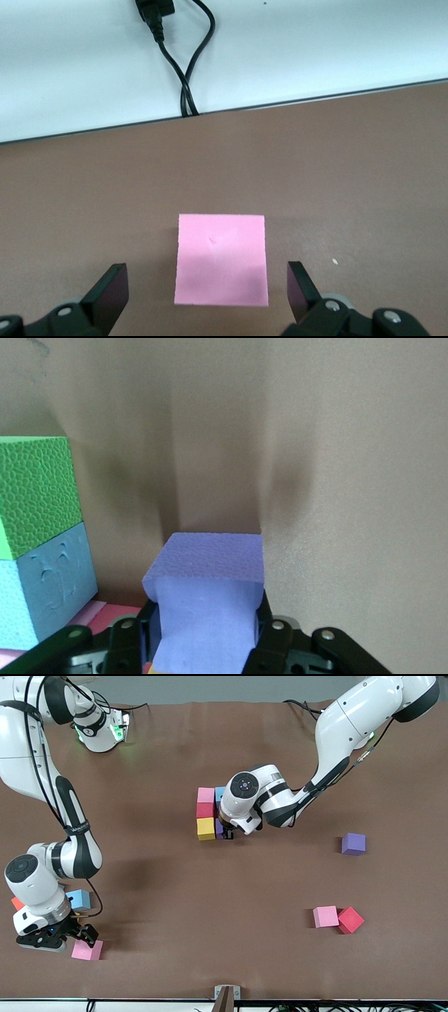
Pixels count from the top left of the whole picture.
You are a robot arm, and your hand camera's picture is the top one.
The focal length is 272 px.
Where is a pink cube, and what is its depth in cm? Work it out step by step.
Pixel: (221, 259)
Opposite edges: (221, 305), (223, 214)
Size in the image = √((223 − 221)² + (305 − 214)²) = 91 px
Real size ≈ 6.2 cm
Depth = focal length × real size ÷ size in the image = 272 × 6.2 ÷ 91 = 18.5 cm
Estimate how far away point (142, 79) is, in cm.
32.1
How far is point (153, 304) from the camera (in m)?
0.234
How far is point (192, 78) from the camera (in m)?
0.318
